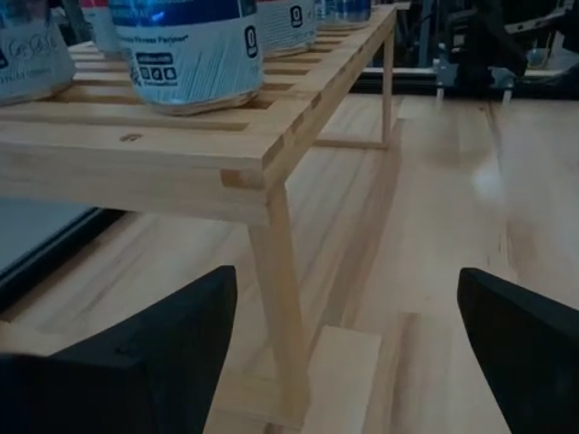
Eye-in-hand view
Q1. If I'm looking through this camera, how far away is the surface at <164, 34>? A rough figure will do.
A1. 14 centimeters

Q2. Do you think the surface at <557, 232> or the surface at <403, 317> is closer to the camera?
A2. The surface at <403, 317>

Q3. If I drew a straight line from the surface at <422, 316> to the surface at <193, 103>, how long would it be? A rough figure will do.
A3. 21 centimeters

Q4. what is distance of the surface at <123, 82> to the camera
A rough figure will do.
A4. 22 centimeters

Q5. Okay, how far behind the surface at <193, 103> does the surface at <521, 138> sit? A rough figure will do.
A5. 34 centimeters

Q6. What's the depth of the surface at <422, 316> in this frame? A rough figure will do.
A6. 27 centimeters

